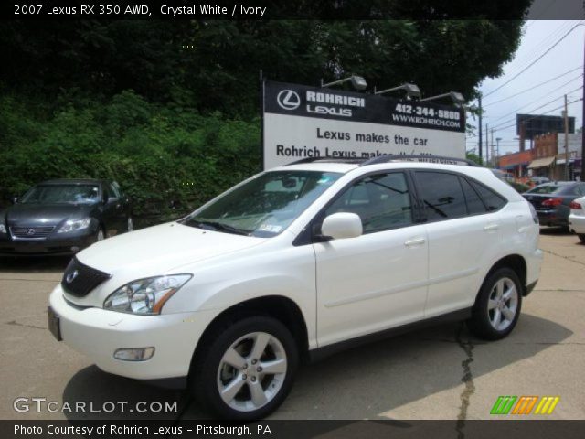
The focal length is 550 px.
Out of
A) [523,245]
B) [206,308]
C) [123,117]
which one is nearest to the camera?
[206,308]

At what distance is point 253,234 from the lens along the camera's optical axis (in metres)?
3.73

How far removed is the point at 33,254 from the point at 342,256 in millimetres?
6182

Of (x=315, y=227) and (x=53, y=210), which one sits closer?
(x=315, y=227)

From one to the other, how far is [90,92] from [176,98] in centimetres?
275

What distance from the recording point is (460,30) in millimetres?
21031

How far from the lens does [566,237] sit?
14.1 m

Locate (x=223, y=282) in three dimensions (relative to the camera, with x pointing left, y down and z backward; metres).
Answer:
(0.41, 0.37, -3.25)

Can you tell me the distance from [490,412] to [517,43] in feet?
74.9

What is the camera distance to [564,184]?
15195mm

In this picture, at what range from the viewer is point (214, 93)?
1873 centimetres

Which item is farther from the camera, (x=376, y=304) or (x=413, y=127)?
(x=413, y=127)

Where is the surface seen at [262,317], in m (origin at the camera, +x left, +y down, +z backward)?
(0.19, 0.62, -3.43)

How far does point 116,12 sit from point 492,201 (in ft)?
52.9

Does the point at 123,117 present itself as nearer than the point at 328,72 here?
Yes

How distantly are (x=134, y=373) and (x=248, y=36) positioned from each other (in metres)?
16.6

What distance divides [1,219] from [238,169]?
6513mm

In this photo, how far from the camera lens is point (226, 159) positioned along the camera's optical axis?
14023 millimetres

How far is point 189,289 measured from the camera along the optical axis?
315 centimetres

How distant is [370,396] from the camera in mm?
3826

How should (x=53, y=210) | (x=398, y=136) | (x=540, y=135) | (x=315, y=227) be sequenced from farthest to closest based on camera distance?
(x=540, y=135) > (x=398, y=136) > (x=53, y=210) > (x=315, y=227)

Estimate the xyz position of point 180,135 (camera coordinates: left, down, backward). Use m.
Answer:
(2.97, -2.22, -14.48)

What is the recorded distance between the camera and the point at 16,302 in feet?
20.8
